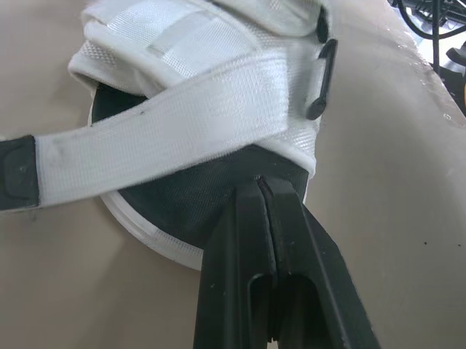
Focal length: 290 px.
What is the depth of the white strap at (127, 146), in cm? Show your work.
True span ≈ 8.6 cm
Edge pixels: (38, 181), (288, 85)
Span in the image = √((288 - 38)² + (181 - 85)²) = 268 px
Distance = focal length · true span / span in the image = 290 · 8.6 / 268 = 9.3 cm
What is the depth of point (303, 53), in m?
0.139
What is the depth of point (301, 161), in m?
0.111
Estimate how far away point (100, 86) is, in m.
0.112
